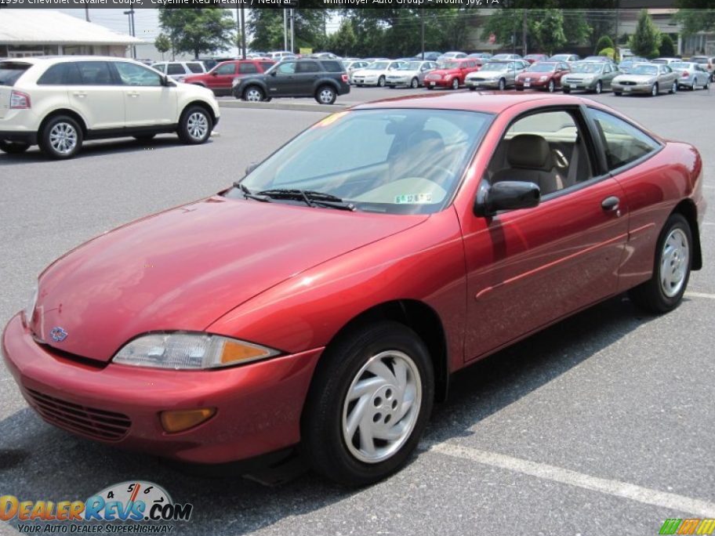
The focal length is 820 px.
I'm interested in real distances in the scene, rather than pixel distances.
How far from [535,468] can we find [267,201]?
5.99 feet

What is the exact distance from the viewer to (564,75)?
38.4 metres

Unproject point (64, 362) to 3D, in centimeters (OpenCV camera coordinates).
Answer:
(-110, 35, 309)

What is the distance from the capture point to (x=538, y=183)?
456 centimetres

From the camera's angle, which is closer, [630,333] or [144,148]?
[630,333]

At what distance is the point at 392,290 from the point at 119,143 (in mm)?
14427

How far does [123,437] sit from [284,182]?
188 centimetres

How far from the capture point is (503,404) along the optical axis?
4.11 m

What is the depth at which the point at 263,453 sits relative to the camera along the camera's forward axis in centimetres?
300

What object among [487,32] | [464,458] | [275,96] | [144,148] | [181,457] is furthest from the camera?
[487,32]

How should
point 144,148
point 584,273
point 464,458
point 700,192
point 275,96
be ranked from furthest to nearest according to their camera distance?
1. point 275,96
2. point 144,148
3. point 700,192
4. point 584,273
5. point 464,458

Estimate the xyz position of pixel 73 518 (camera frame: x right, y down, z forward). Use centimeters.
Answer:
(-108, 95, 311)

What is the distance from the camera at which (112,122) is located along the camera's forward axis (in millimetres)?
14747

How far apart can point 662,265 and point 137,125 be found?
1195 centimetres

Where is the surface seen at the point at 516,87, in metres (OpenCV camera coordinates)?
(7.76, -8.83, 40.16)

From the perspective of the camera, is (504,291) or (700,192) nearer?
(504,291)

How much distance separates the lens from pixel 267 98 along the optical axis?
31055 mm

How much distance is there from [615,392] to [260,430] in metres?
2.11

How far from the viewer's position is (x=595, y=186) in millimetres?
4688

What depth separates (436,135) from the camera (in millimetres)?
4252

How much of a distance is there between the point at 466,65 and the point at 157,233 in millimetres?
43562

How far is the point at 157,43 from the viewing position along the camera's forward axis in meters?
78.4

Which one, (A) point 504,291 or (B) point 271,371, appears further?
(A) point 504,291
